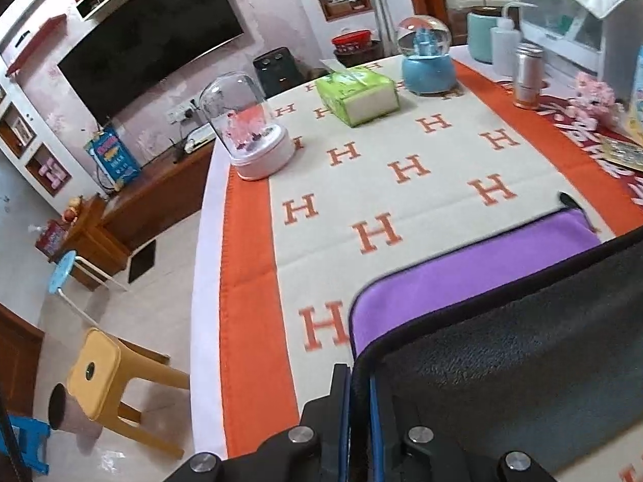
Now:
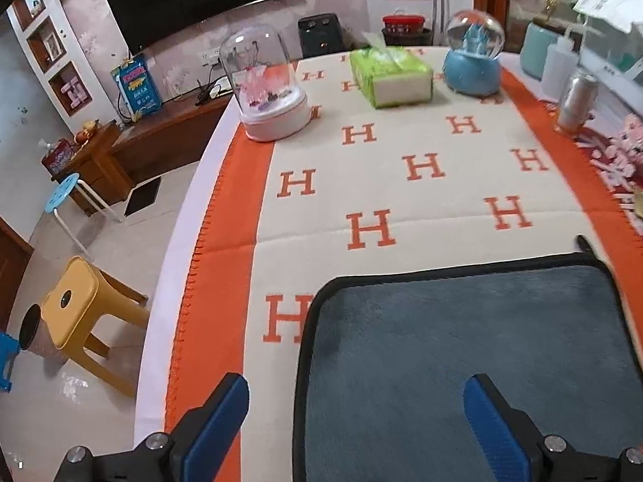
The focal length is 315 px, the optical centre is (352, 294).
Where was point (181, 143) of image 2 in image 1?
[167, 203]
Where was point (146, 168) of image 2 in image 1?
[139, 234]
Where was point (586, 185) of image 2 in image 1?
[556, 148]
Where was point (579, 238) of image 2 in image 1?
[562, 195]
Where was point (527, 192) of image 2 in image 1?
[505, 167]
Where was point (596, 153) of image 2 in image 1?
[558, 117]
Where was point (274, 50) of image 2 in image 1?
[245, 93]
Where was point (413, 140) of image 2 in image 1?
[393, 147]
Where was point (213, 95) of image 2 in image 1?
[189, 149]
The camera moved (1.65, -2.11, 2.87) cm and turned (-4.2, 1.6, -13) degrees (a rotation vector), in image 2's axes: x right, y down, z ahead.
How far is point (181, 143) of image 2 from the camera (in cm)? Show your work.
In image 1: (167, 203)
Lens distortion: too large to triangulate
Estimated depth ~ 154.7 cm
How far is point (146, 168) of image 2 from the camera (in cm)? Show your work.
In image 1: (139, 234)
Lens distortion: too large to triangulate
Estimated depth ~ 165.0 cm
